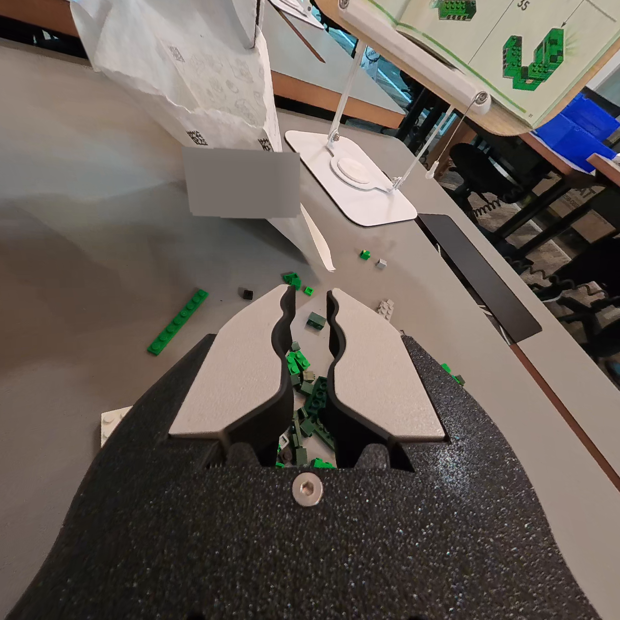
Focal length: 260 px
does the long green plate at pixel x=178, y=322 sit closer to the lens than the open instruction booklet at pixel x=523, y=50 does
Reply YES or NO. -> YES
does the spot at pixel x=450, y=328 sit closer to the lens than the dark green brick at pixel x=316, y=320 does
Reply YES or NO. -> NO
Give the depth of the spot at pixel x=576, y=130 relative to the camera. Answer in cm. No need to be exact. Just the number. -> 116
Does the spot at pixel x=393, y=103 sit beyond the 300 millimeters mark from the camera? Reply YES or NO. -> YES
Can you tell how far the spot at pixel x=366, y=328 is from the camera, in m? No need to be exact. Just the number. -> 0.10
